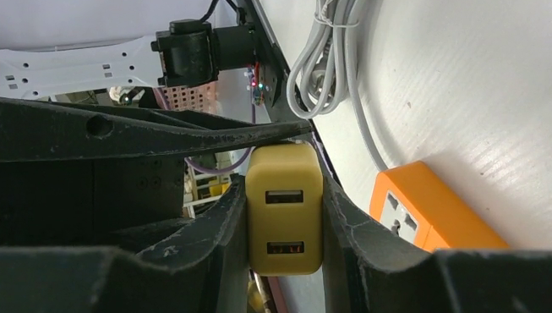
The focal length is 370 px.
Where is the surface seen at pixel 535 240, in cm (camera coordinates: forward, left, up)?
(17.7, -12.9, -4.2)

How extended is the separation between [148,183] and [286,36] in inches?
12.56

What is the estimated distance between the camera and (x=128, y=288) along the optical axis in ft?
0.126

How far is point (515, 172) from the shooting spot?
7.06 inches

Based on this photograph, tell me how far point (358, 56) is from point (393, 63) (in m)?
0.047

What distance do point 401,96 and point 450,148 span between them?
54 mm

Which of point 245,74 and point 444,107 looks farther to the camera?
point 245,74

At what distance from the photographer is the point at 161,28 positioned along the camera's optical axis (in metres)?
0.827

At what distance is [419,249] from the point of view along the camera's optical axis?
0.249 ft

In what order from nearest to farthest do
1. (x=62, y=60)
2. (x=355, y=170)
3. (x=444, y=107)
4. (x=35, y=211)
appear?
(x=35, y=211) → (x=444, y=107) → (x=355, y=170) → (x=62, y=60)

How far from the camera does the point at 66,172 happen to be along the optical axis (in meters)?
0.147

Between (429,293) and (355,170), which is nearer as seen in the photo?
(429,293)

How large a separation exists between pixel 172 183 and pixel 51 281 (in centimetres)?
15.8

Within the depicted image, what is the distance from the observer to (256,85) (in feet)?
1.847

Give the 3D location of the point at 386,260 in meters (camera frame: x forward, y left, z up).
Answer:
(0.068, -0.021, -0.020)

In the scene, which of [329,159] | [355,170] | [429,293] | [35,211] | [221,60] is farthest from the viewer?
[221,60]

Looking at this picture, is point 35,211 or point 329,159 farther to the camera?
point 329,159

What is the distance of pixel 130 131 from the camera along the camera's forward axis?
135 millimetres

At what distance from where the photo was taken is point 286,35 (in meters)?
0.442

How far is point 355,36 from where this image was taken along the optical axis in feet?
0.904

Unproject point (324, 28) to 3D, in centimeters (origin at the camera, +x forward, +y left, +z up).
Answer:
(27.6, -3.7, 9.9)

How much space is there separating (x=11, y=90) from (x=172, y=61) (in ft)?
0.615

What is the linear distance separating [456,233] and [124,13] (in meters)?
0.794
